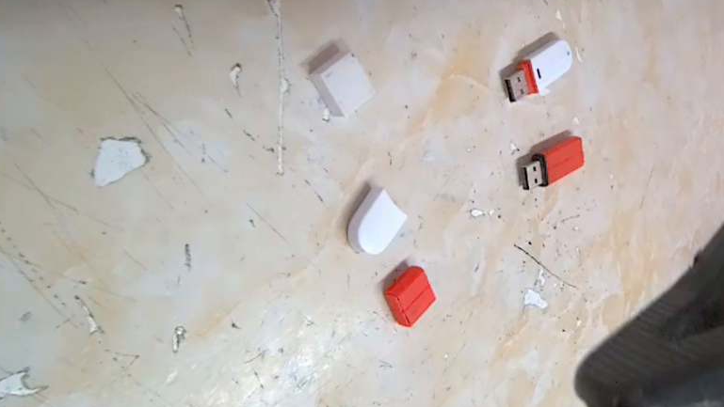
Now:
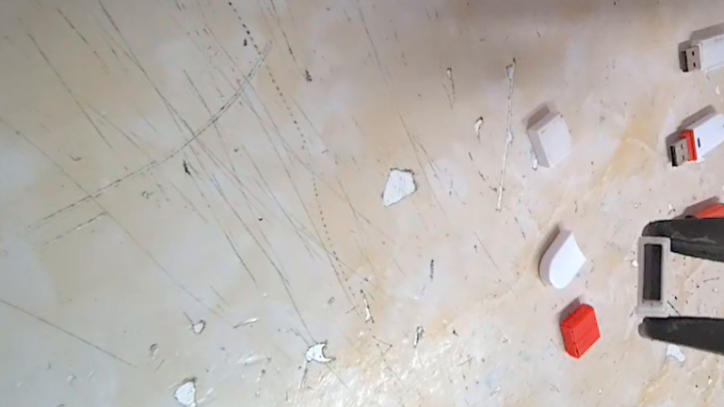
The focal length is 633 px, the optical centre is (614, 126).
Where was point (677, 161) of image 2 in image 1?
[515, 96]
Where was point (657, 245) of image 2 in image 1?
moved
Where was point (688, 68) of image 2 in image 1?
out of view
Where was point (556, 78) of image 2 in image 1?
[344, 11]
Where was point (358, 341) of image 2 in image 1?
[81, 360]
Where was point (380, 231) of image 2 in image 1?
[97, 219]
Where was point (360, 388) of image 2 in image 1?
out of view
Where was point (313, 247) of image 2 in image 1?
out of view
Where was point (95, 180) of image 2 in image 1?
out of view
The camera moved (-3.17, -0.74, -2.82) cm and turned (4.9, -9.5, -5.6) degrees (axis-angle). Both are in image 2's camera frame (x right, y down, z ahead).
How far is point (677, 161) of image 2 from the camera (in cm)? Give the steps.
Match in image 1: (515, 96)
Lens distortion: small
Corrected for the turn = (515, 96) rotated by (-4.9, 9.5, 5.6) degrees = (621, 146)
Shift in x = 621 − 677 = -56 px
Pixels from centre = 621 − 614 = 7 px
Depth = (focal length × move right − pixels from centre × move ahead) / shift = (633 × (-3.17) − 7 × (-2.82)) / (-56) = (-2006.61 − (-19.74)) / (-56) = -1986.87 / (-56) = 35.5 cm
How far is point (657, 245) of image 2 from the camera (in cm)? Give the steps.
Match in image 1: it moved, so can't triangulate
Depth by eye ≈ 16.8 cm
